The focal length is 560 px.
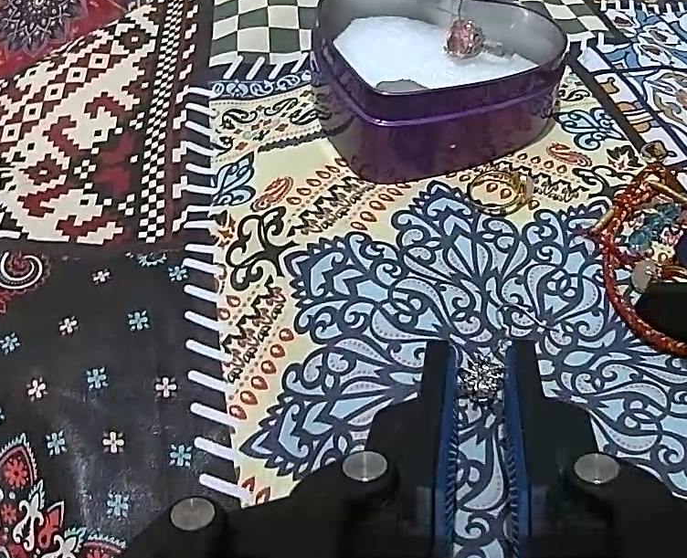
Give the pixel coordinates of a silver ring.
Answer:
[480,381]

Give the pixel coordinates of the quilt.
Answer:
[54,141]

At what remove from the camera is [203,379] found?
15.4cm

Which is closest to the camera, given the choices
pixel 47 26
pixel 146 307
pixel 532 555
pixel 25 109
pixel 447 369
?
pixel 532 555

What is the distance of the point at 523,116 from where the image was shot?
18.7 cm

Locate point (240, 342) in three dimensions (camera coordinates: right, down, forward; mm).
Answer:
(-30, 19, 161)

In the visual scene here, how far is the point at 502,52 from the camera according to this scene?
20.3cm

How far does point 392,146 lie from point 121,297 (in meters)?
0.099

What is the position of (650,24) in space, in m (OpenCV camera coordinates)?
(0.170, -0.145, 0.259)

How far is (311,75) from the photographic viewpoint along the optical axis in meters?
0.220

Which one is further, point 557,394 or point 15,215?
point 15,215

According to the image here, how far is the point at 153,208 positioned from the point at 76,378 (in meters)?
0.075

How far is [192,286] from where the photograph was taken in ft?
0.570

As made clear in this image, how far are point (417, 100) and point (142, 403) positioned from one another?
119 mm

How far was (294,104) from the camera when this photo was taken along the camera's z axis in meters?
0.220

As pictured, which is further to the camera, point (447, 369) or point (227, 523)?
point (447, 369)

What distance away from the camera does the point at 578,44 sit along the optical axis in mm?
246

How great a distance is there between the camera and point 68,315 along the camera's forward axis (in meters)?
0.160

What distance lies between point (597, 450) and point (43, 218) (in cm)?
19.4
